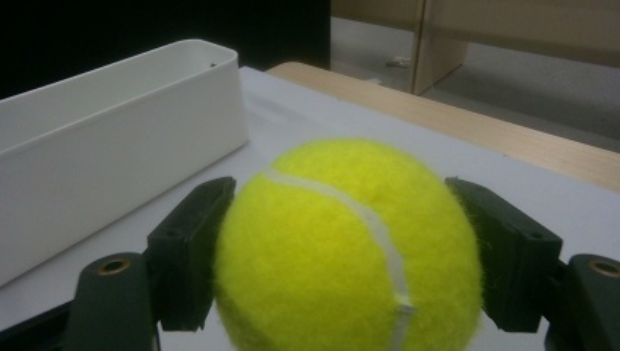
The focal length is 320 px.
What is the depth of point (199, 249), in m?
0.070
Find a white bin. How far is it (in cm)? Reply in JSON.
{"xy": [117, 130], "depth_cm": 23.8}
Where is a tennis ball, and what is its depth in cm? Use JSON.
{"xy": [347, 263], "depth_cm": 6.1}
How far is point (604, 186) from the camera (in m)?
0.290
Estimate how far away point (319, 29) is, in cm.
126.6
